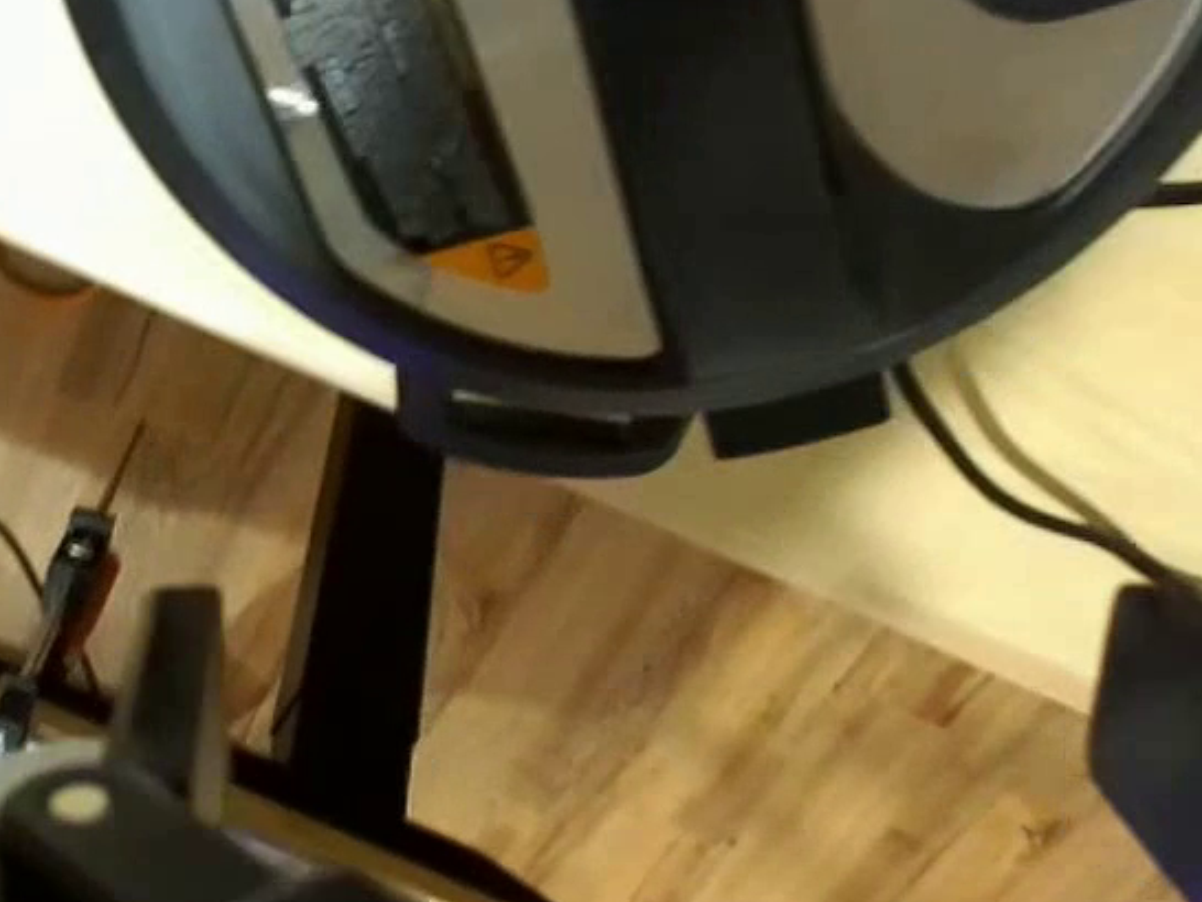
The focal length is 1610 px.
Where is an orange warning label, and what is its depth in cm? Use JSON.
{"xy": [503, 260], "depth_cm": 35.5}
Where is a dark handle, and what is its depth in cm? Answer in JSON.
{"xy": [483, 432], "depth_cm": 43.1}
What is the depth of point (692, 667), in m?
1.782
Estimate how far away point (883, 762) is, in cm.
183.7
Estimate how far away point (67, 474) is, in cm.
171.4
